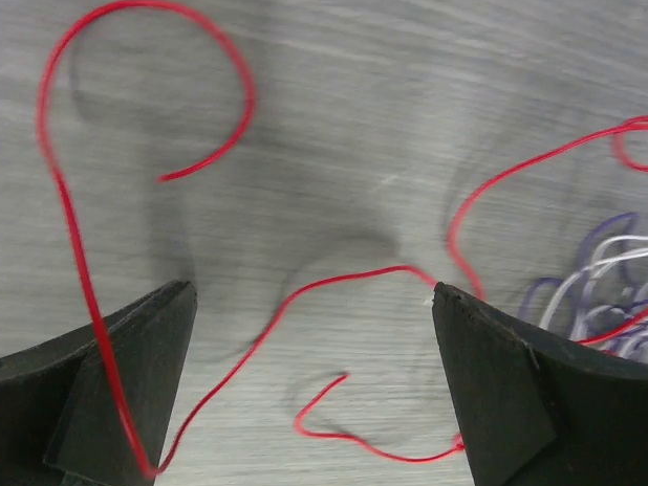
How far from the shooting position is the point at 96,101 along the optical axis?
12.3 centimetres

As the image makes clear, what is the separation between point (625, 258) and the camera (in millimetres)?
198

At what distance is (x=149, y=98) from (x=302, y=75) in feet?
0.16

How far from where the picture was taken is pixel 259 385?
0.577ft

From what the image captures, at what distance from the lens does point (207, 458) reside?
184mm

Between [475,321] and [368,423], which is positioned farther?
[368,423]

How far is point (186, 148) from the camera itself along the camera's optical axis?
134 millimetres

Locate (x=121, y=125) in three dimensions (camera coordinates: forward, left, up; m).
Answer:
(0.127, 0.063, 0.037)

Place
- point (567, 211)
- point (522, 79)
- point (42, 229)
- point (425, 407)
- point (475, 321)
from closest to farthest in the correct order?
point (475, 321)
point (42, 229)
point (522, 79)
point (567, 211)
point (425, 407)

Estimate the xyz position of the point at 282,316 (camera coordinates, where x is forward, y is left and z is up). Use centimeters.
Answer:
(16.6, 1.7, -3.0)

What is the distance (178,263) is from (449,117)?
0.11 meters

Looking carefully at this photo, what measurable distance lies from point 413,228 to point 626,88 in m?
0.10

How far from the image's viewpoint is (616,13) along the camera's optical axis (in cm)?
15.2

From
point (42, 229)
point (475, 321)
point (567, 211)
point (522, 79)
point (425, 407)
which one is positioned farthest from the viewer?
point (425, 407)

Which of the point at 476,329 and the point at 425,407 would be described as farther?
the point at 425,407

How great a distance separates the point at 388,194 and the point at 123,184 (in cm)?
9.3

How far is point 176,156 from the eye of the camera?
0.440 feet

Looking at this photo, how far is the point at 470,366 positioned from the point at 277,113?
0.10m

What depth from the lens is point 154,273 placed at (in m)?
0.15

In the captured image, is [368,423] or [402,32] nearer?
[402,32]

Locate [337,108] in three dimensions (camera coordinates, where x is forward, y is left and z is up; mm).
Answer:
(141, -4, 46)

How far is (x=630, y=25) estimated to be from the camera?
15.5cm

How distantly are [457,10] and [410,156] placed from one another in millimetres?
51
